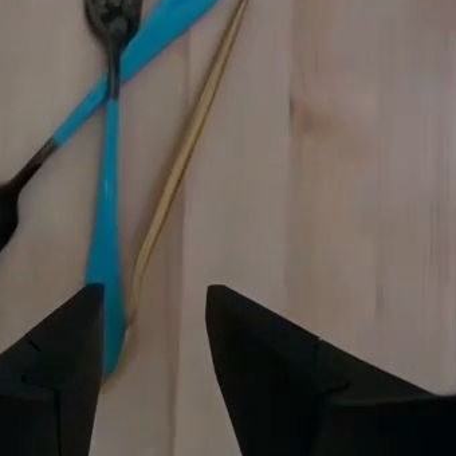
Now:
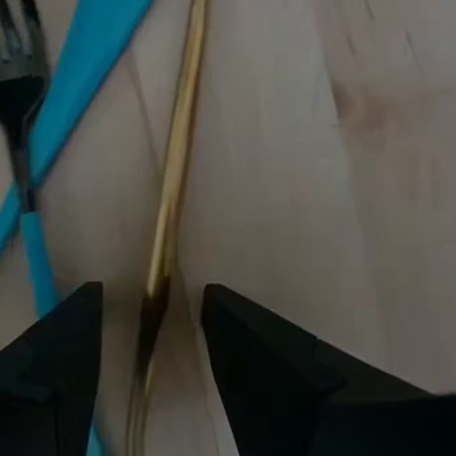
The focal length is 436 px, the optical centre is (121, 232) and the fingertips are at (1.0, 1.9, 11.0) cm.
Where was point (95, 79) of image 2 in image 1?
[166, 39]
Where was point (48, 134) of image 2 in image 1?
[133, 60]
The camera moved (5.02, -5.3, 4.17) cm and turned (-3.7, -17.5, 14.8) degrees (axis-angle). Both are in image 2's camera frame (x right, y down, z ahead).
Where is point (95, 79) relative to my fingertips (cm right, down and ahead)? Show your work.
Match in image 1: (166, 39)
Lens distortion: small
Without the rotation = (166, 39) rotated by (3.7, 17.5, -14.8) degrees = (250, -33)
Shift in x = 250 - 95 = 155 px
Pixels from centre = 250 - 121 = 129 px
Depth = (focal length * move right - pixels from centre * move ahead) / shift = (436 * 5.02 - 129 * 4.17) / 155 = (2188.72 - 537.93) / 155 = 1650.79 / 155 = 10.7 cm
Right of the camera = (x - centre x) * depth / focal length = (95 - 121) * 10.7 / 436 = -0.6 cm
Down from the camera = (y - centre y) * depth / focal length = (79 - 232) * 10.7 / 436 = -3.8 cm
Offset = (right, down, depth) - fingertips = (-0.6, -3.8, 10.7) - (1.0, 1.9, 11.0) = (-1.6, -5.7, -0.3) cm
Between the fingers? no
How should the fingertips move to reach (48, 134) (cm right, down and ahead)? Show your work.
Match in image 1: (133, 60)
Lens distortion: small
Without the rotation = (133, 60) rotated by (3.7, 17.5, -14.8) degrees = (220, 4)
Shift in x = 220 - 48 = 172 px
Pixels from centre = 220 - 121 = 99 px
Depth = (focal length * move right - pixels from centre * move ahead) / shift = (436 * 5.02 - 99 * 4.17) / 172 = (2188.72 - 412.83) / 172 = 1775.89 / 172 = 10.3 cm
Right of the camera = (x - centre x) * depth / focal length = (48 - 121) * 10.3 / 436 = -1.7 cm
Down from the camera = (y - centre y) * depth / focal length = (134 - 232) * 10.3 / 436 = -2.3 cm
Offset = (right, down, depth) - fingertips = (-1.7, -2.3, 10.3) - (1.0, 1.9, 11.0) = (-2.7, -4.2, -0.7) cm
Between the fingers? no
